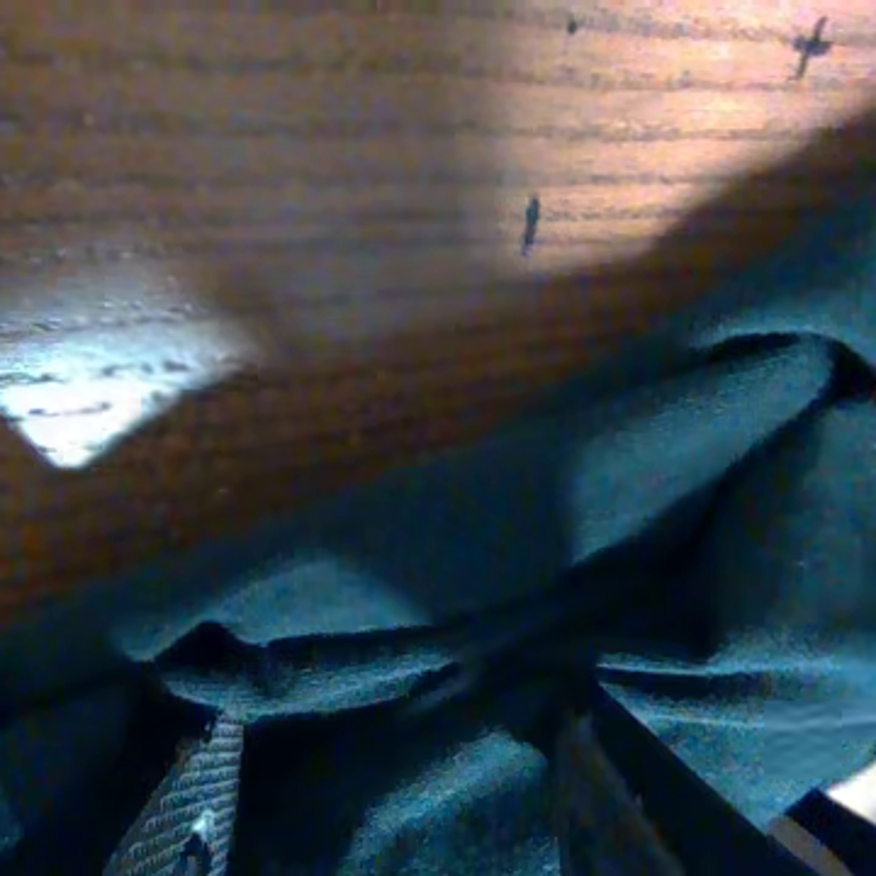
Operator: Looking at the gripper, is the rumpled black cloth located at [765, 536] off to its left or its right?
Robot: right
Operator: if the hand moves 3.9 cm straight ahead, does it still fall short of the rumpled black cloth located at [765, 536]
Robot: no
